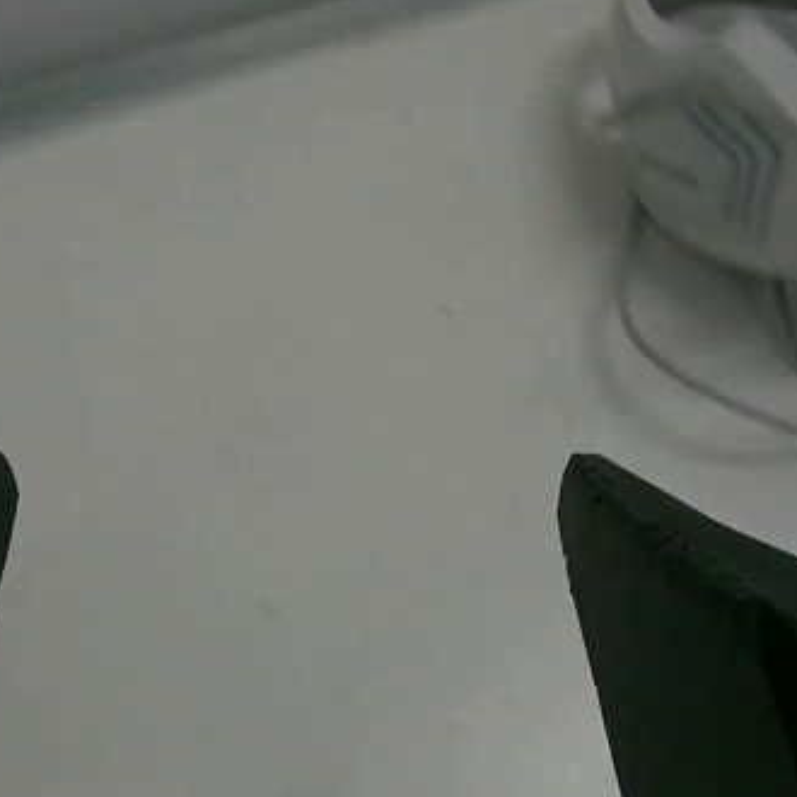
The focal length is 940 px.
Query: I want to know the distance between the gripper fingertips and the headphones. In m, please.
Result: 0.252
